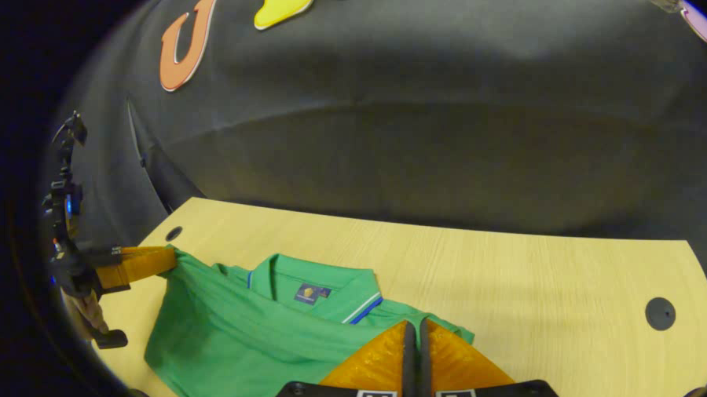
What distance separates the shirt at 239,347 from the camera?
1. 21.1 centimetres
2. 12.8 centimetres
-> 1
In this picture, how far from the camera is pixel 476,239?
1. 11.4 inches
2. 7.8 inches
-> 1
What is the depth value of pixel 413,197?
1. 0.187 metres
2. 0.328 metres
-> 2
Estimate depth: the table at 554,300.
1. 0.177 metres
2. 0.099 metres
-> 1
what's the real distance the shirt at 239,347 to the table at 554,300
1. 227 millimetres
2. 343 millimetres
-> 2
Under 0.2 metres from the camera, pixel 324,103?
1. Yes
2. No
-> 2
